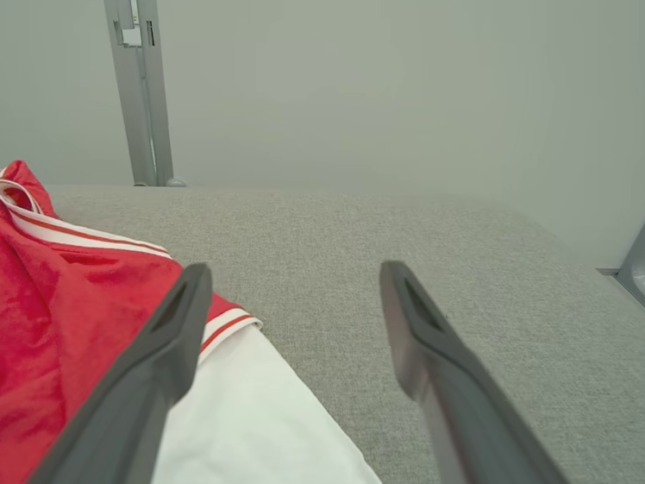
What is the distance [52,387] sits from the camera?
0.645 ft

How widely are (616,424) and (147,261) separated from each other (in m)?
0.293

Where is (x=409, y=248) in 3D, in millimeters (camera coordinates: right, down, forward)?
(74, 5, 379)

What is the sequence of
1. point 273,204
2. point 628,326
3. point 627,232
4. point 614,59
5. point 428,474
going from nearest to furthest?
point 428,474
point 628,326
point 273,204
point 614,59
point 627,232

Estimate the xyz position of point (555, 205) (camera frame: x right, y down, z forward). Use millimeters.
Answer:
(441, -69, 852)

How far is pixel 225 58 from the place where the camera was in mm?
667

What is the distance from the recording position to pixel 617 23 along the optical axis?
694 mm

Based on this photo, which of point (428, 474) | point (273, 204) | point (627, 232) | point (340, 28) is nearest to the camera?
point (428, 474)

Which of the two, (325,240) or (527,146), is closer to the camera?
(325,240)

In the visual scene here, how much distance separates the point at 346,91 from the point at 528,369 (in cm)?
55.2

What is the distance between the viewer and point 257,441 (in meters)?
0.200

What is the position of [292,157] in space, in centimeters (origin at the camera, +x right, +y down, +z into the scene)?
(-5.4, -15.2, 76.3)

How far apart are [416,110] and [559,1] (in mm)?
256

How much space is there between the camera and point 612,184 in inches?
32.99

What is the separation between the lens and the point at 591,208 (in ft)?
2.822

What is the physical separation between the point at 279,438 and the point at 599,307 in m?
0.277

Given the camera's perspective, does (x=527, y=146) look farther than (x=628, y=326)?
Yes

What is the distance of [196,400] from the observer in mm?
204

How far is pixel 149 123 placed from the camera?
704 mm

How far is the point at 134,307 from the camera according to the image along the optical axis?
237mm

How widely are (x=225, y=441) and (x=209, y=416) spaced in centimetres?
1.4

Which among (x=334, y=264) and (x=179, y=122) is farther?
(x=179, y=122)

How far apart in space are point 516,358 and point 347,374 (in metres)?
0.112
